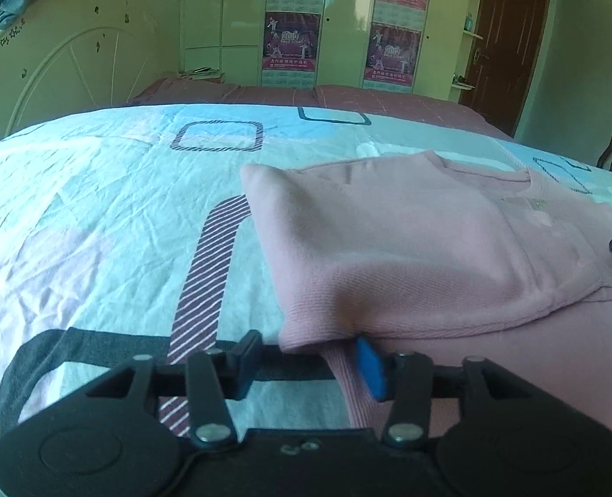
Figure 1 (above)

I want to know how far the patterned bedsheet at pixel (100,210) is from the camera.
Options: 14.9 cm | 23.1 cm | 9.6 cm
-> 23.1 cm
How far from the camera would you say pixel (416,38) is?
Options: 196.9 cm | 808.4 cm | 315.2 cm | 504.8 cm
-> 196.9 cm
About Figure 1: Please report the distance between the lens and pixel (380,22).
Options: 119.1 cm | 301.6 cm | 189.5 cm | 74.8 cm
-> 189.5 cm
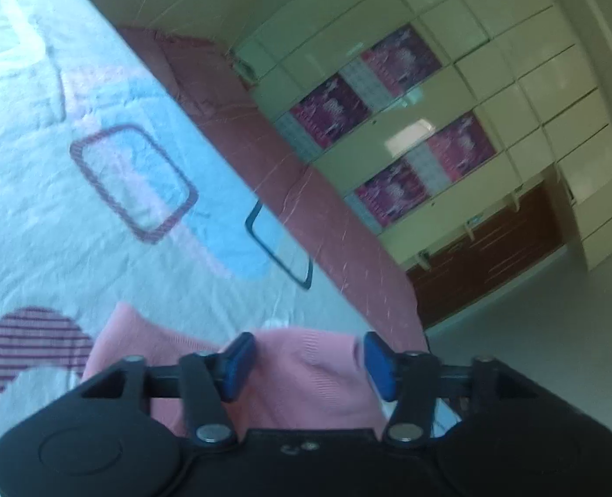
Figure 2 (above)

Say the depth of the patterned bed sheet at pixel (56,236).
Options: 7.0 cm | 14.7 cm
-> 14.7 cm
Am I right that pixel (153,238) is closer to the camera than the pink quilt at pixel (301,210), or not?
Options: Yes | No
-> Yes
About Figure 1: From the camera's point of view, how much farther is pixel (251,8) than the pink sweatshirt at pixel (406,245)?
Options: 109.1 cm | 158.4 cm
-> 158.4 cm
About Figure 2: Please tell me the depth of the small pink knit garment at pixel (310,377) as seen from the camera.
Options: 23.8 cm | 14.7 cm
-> 14.7 cm
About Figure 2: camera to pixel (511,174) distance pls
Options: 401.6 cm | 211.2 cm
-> 211.2 cm
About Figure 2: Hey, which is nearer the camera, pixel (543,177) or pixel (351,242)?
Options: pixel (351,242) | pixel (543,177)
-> pixel (351,242)
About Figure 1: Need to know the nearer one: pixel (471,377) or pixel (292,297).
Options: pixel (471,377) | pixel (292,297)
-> pixel (471,377)
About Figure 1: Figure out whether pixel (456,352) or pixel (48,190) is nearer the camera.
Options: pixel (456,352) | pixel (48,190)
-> pixel (456,352)
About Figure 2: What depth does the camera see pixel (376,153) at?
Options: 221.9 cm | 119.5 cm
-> 221.9 cm
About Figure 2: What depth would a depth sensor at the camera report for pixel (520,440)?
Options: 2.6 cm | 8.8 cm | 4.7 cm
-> 4.7 cm
